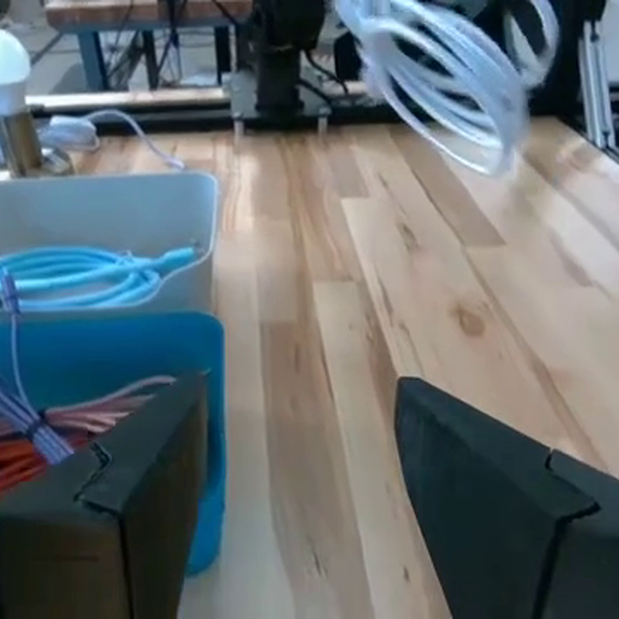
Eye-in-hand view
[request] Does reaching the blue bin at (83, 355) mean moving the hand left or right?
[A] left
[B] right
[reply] [A]
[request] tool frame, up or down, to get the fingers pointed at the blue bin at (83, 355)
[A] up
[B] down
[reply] [B]
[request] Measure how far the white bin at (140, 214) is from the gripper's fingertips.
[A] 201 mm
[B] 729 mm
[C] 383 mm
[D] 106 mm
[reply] [C]
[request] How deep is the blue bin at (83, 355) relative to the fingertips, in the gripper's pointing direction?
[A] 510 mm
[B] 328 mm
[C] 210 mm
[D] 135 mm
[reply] [C]
